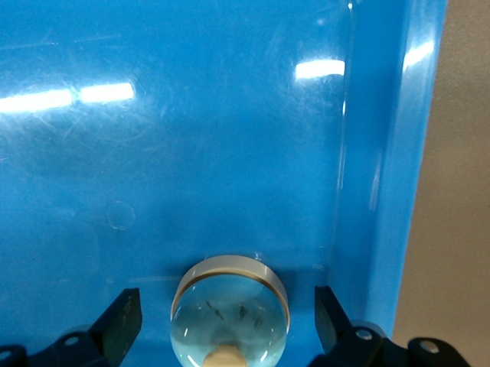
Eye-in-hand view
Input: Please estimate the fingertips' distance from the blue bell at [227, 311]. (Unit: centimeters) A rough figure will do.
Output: about 3 cm
